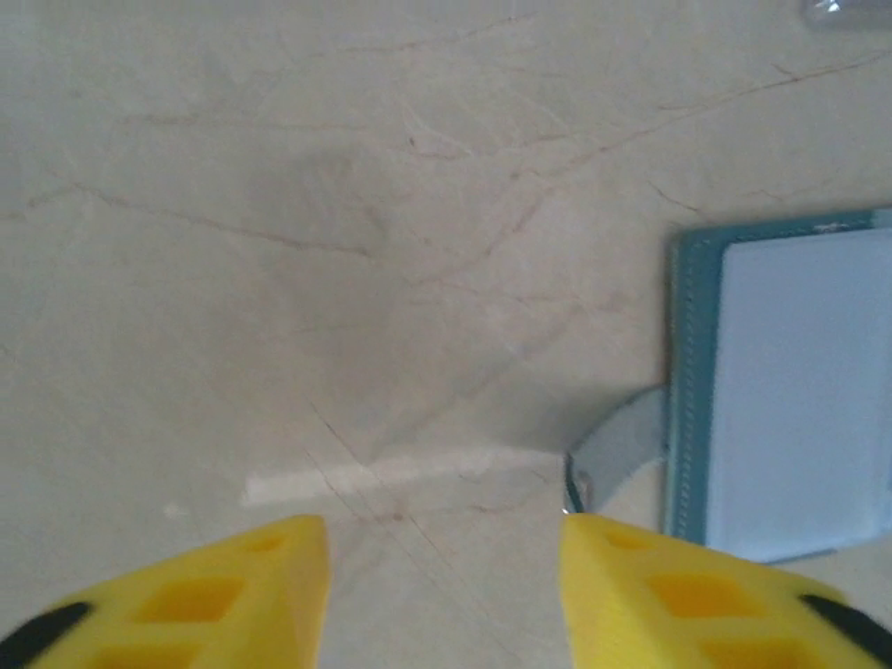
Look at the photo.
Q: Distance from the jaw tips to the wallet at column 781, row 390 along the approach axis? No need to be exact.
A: 6 cm
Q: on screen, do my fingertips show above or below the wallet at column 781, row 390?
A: below
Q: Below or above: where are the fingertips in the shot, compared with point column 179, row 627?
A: above
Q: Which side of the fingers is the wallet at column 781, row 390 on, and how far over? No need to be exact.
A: 9 cm to the right
